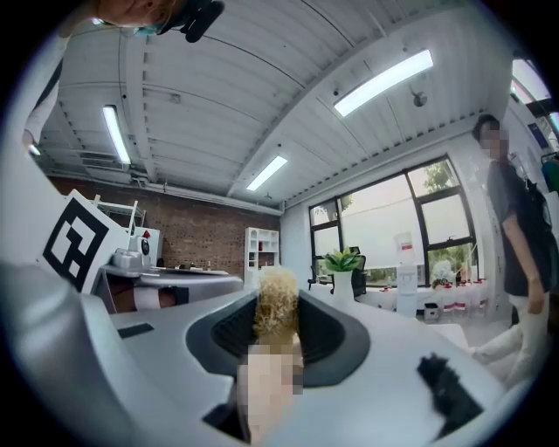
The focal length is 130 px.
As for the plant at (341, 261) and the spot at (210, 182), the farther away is the spot at (210, 182).
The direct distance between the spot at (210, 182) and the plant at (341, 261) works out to 3.49 meters.
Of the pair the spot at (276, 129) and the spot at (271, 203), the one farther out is the spot at (271, 203).
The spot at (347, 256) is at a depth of 0.51 meters.
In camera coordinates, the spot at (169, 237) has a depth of 2.57 meters.
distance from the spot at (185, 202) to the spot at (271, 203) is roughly 2.59 meters
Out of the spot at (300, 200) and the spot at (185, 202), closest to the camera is the spot at (185, 202).
